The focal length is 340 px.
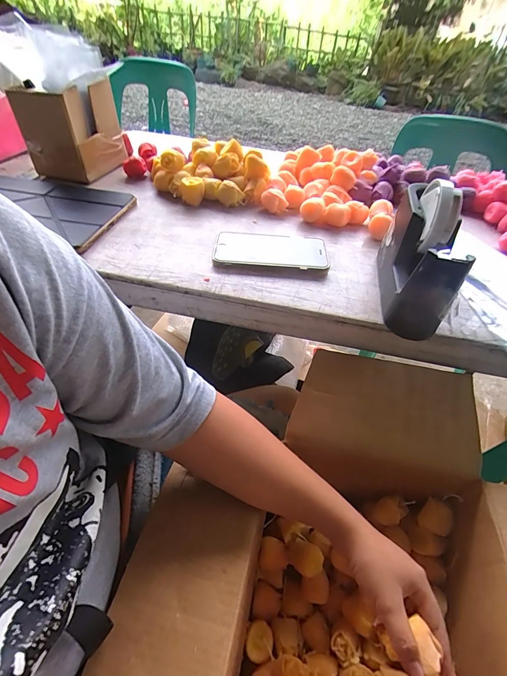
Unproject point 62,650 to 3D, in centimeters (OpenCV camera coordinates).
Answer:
(-15.2, 24.9, 27.1)

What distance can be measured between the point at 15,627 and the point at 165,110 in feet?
5.385

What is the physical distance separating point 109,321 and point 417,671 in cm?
37.5

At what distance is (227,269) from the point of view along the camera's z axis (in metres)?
0.448

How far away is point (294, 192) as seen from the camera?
0.571 m

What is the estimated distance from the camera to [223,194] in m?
0.564

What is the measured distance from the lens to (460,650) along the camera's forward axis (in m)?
0.370

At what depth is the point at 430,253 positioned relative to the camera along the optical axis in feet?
1.080

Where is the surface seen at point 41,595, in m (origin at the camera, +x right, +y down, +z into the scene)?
(-0.141, 0.171, 0.227)

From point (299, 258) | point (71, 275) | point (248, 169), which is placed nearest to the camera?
point (71, 275)

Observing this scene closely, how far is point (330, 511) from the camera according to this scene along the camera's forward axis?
1.070 feet

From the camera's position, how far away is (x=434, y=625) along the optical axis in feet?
1.008

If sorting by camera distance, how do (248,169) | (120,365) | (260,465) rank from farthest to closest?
(248,169), (260,465), (120,365)

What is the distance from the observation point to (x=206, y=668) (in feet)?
0.907

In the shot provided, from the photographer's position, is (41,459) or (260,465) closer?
(41,459)

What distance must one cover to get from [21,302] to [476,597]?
1.657 feet

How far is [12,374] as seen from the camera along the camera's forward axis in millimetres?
196

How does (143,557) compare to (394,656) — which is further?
(394,656)

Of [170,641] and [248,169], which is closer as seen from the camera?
[170,641]

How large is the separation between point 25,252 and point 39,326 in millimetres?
43

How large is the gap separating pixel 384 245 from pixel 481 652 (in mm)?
468

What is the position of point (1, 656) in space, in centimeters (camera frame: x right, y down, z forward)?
(-14.3, 18.1, 19.3)

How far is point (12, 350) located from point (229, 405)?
206 millimetres
